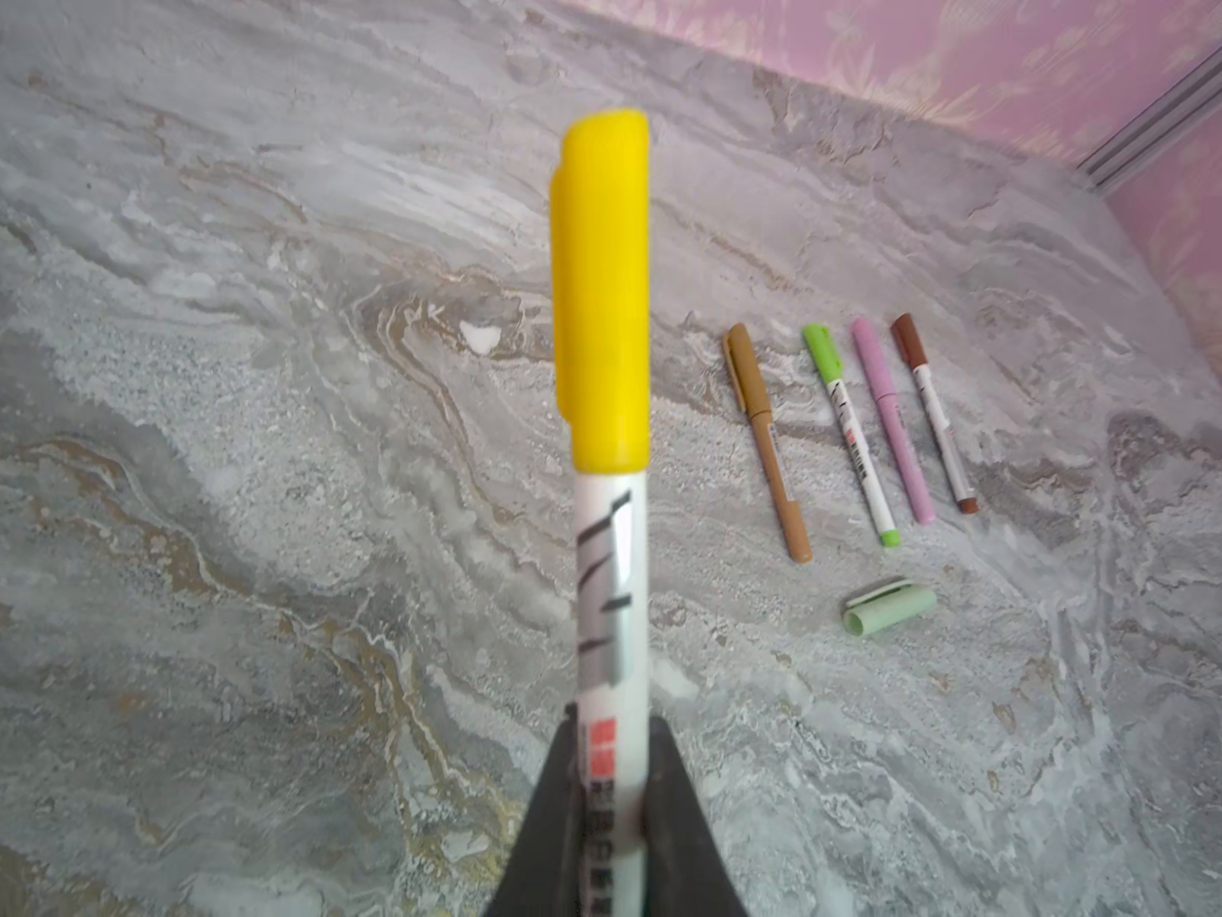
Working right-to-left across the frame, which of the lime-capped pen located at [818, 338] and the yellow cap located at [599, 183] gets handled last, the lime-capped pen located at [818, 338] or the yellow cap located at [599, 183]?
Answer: the yellow cap
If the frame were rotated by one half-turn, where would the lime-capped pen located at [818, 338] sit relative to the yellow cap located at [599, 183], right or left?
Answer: left
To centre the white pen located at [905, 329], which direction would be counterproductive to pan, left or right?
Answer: left
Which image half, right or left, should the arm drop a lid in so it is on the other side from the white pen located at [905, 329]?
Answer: left
